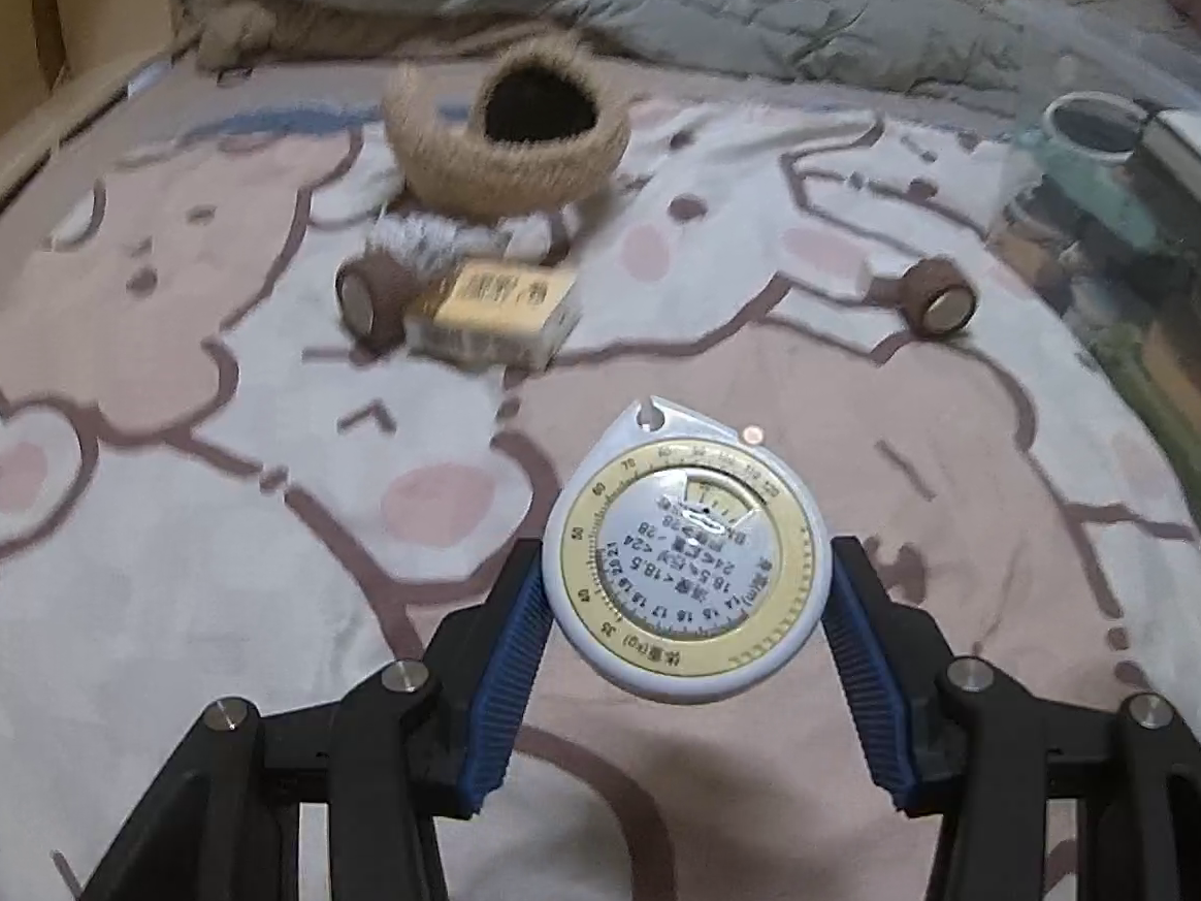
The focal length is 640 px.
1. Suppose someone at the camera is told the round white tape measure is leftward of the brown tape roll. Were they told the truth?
no
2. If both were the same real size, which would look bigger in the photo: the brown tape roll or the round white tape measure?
the round white tape measure
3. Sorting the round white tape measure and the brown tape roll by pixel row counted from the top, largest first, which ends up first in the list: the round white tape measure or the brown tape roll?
the round white tape measure
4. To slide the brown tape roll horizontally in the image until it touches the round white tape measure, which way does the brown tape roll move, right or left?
right
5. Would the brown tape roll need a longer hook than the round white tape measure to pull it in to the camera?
yes
